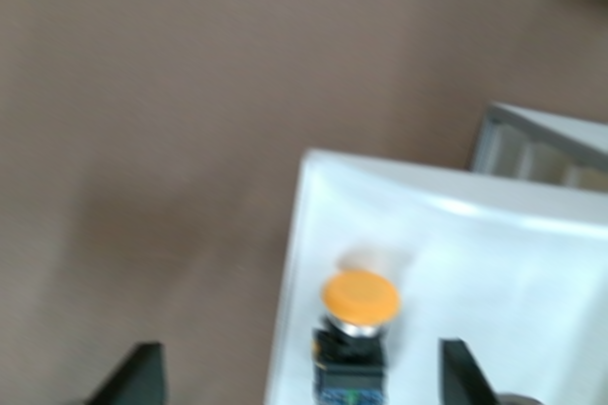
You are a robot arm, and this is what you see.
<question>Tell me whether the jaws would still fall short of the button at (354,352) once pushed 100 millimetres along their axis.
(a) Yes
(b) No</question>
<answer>(b) No</answer>
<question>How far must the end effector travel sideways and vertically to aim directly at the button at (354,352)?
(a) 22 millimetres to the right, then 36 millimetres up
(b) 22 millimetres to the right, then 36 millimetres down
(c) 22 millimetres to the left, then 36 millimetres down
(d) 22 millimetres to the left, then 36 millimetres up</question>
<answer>(b) 22 millimetres to the right, then 36 millimetres down</answer>
